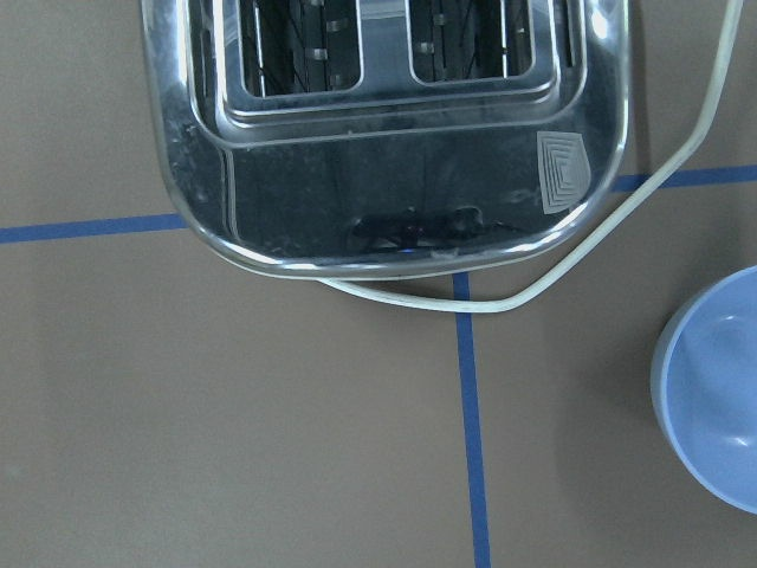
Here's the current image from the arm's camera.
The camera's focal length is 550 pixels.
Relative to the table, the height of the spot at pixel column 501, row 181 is 181 mm.
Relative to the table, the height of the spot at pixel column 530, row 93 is 180 mm.
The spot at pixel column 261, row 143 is 179 mm above the table.
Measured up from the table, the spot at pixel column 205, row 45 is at 176 mm.
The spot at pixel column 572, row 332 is 0 mm above the table.
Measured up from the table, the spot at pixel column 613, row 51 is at 181 mm.
